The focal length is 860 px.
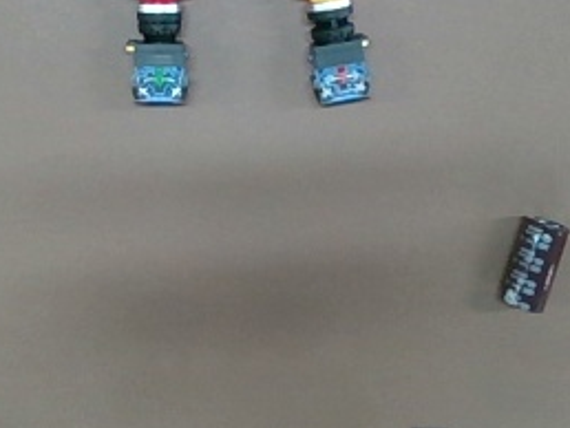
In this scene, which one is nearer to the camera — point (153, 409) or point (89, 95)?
point (89, 95)

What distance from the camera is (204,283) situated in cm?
61.3

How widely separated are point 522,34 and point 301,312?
24.7 cm

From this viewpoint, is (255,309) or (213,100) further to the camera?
(255,309)

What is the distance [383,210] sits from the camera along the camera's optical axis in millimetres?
609

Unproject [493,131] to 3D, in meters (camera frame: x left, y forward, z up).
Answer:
(-0.144, 0.601, 0.058)

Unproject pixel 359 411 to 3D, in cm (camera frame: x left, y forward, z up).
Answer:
(-5.3, 64.4, -14.3)

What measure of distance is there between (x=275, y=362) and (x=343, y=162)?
15.5cm

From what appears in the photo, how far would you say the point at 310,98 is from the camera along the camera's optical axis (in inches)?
23.12

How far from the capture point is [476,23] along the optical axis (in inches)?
22.95

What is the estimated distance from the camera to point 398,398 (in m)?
0.643

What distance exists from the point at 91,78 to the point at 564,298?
37.0 centimetres

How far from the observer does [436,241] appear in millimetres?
617

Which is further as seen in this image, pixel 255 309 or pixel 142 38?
pixel 255 309

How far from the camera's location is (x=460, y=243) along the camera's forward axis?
619 millimetres

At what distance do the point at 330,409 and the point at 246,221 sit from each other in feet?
0.505

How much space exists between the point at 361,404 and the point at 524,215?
181 mm

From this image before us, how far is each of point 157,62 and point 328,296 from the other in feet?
0.679

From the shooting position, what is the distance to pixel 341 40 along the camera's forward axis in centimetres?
55.5

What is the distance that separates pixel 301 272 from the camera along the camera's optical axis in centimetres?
61.6

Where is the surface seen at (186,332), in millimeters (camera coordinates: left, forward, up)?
(71, 621, -84)
